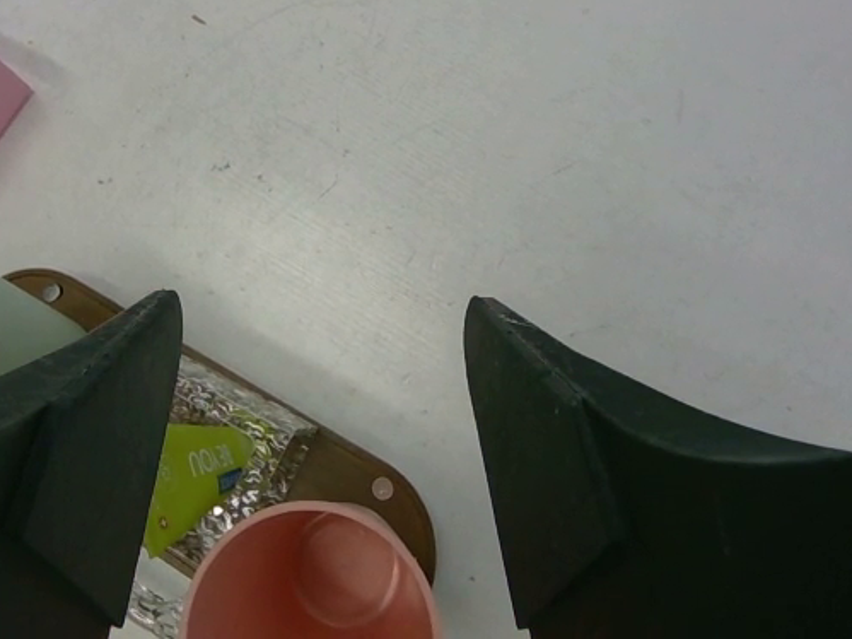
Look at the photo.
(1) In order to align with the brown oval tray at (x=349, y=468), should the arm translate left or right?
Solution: Right
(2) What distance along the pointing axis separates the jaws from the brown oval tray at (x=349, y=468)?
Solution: 1.9 inches
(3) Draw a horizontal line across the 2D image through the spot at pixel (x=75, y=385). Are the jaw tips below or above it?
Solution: Above
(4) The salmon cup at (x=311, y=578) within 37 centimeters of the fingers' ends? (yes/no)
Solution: Yes
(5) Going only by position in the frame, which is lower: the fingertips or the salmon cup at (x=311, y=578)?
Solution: The salmon cup at (x=311, y=578)
